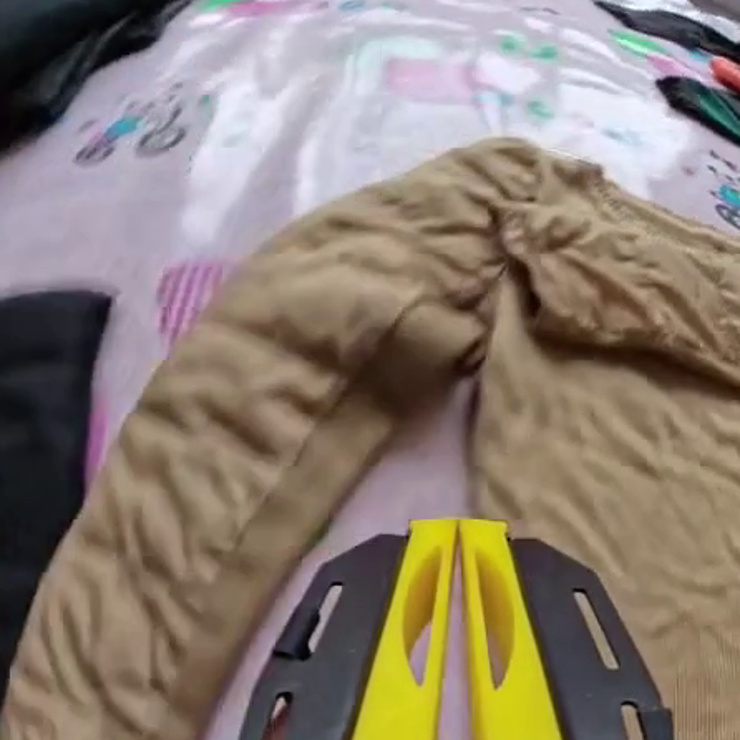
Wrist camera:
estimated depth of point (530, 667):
0.067 m
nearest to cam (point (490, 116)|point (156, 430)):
point (156, 430)
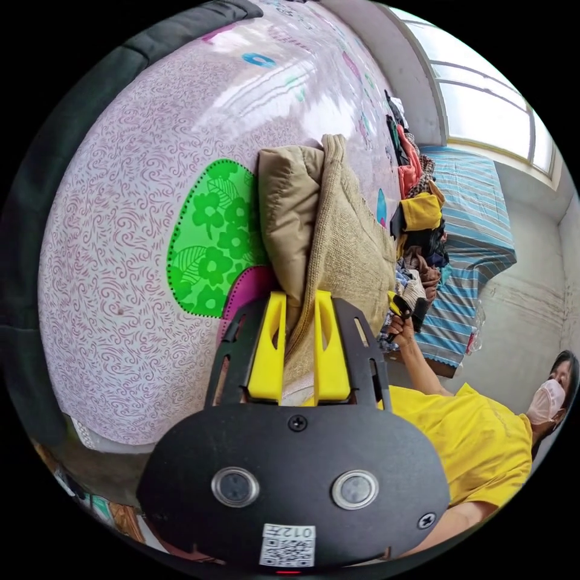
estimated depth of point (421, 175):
0.639 m
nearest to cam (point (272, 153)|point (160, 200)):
point (160, 200)
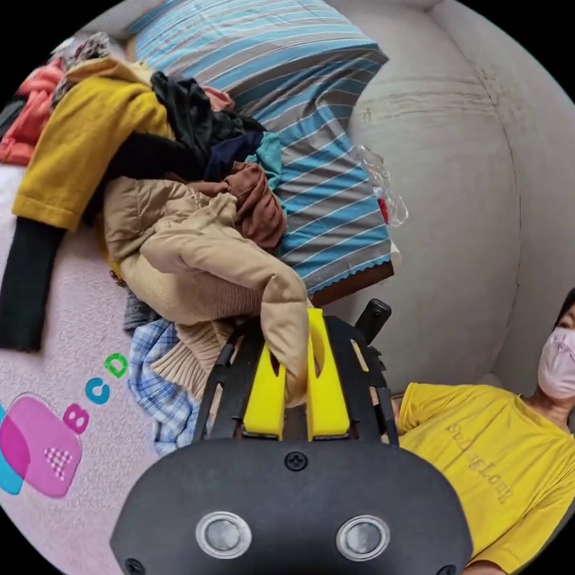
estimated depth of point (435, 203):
1.241 m
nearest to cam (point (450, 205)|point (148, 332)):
point (148, 332)
